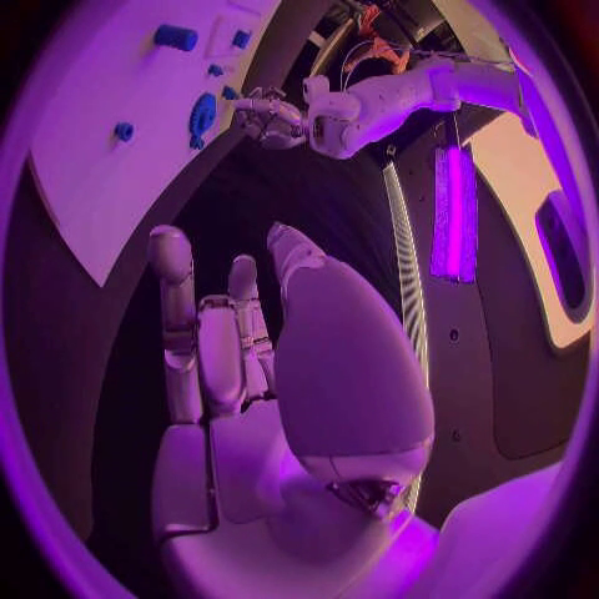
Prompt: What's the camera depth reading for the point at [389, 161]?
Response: 2.15 metres.

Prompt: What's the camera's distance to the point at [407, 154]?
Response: 1.81 metres.

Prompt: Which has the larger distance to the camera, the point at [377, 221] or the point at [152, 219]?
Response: The point at [377, 221].

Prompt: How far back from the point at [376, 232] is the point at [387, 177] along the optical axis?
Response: 0.62 metres.

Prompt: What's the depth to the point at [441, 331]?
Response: 1.05 metres.

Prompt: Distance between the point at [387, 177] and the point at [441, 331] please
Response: 2.00 metres.

